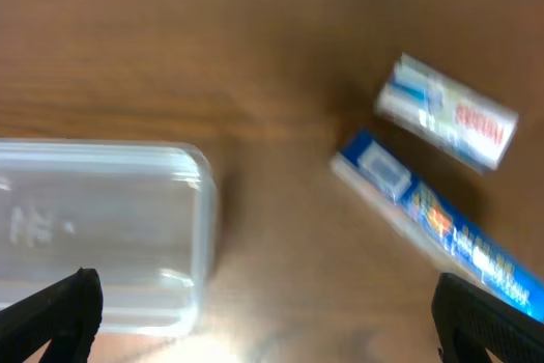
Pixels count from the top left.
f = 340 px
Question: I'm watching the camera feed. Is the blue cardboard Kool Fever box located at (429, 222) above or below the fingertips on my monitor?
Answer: above

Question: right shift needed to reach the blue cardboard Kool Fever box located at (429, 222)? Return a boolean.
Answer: true

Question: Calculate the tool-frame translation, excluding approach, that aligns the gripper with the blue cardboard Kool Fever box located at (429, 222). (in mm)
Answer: right by 108 / down by 50

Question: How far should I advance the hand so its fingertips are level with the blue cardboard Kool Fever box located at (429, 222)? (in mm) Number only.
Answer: 118

